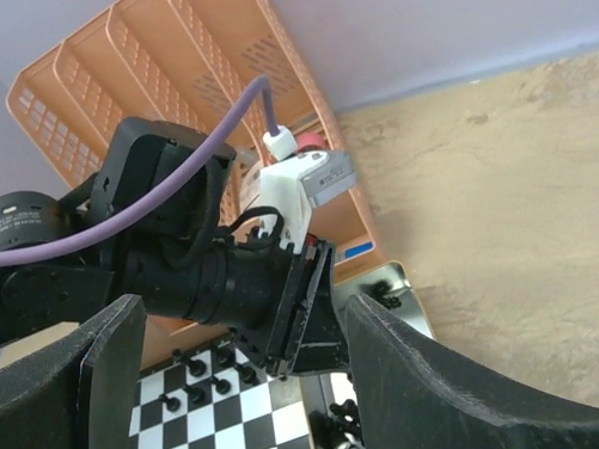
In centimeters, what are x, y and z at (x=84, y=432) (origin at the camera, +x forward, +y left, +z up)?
(8.9, 3.9, -3.8)

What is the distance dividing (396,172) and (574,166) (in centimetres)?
17.8

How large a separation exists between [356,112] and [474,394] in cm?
66.5

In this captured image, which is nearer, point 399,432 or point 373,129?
point 399,432

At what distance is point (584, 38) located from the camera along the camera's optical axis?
61.2 centimetres

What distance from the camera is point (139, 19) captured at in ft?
2.046

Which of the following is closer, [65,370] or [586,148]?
[65,370]

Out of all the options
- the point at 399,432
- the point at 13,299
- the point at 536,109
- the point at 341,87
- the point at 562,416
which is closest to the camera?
the point at 562,416

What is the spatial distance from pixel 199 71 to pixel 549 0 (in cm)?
41.1

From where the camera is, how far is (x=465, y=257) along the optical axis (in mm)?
501

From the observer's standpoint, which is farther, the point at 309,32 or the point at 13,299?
the point at 309,32

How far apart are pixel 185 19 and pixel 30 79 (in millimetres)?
234

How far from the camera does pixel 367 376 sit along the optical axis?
0.398 feet

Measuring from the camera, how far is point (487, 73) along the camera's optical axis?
653 millimetres

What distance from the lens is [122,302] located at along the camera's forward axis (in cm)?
13.0

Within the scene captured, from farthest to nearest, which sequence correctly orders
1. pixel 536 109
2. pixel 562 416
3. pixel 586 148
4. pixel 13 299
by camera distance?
1. pixel 536 109
2. pixel 586 148
3. pixel 13 299
4. pixel 562 416

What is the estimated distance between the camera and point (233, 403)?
1.618 ft

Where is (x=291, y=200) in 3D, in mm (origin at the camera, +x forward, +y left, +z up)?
(343, 6, 16)

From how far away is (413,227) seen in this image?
1.810ft

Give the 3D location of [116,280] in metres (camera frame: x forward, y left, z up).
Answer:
(0.276, 0.101, -0.031)

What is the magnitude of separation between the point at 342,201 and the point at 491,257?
149 millimetres

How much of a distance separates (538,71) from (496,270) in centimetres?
26.3

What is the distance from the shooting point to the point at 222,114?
733 mm
